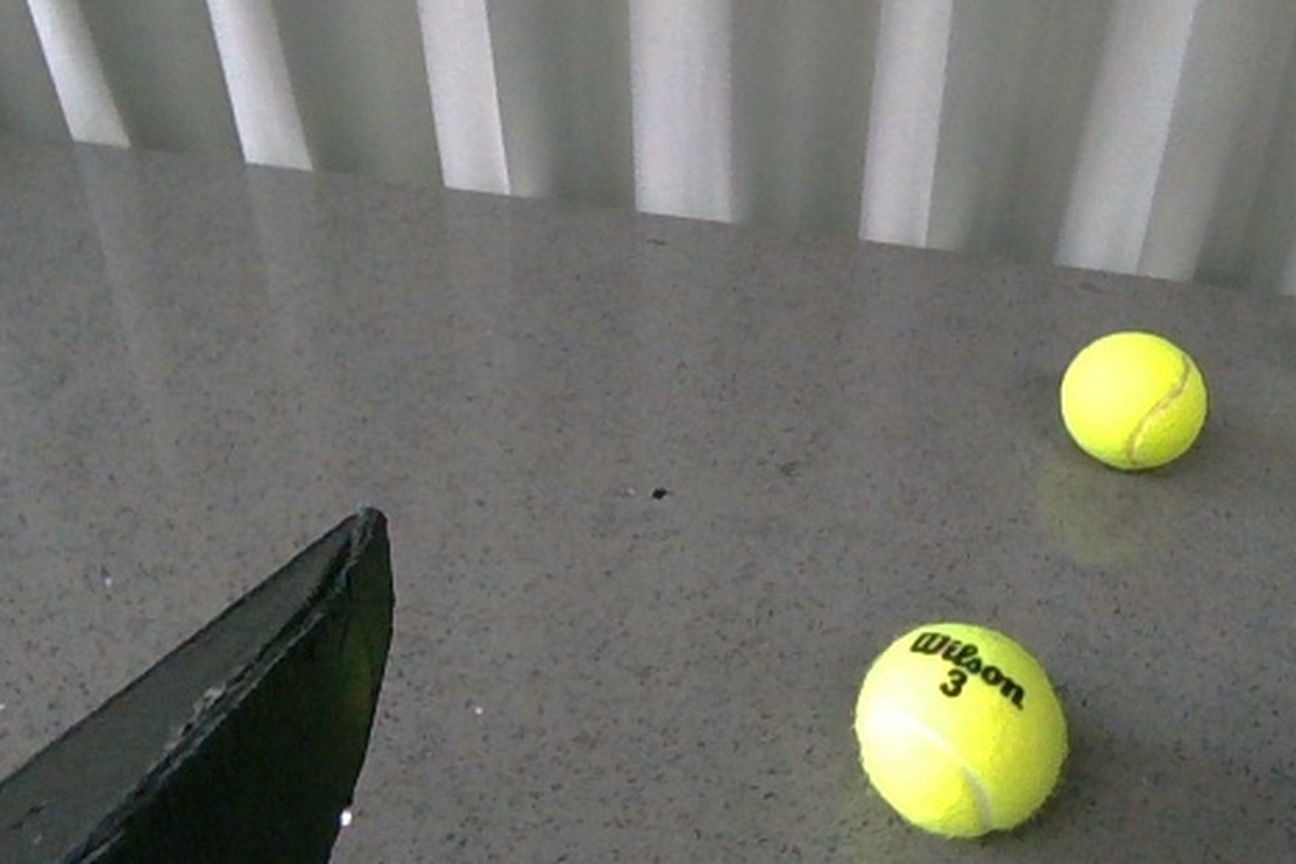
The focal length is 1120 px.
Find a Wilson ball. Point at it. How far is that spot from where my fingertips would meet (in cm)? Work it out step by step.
Where the fingertips would meet: at (832, 557), depth ≈ 10.2 cm
Wilson ball: at (960, 728), depth ≈ 35.1 cm
Ahead = object depth − fingertip depth = 35.1 − 10.2 = 24.9 cm
Right of the fingertips ≈ 6.3 cm
Down from the fingertips ≈ 10.7 cm
Straight-line distance = √(ahead² + right² + down²) = √(24.9² + 6.3² + 10.7²) = 27.8 cm
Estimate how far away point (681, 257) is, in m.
0.724
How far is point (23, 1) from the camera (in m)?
0.799
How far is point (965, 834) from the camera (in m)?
0.361
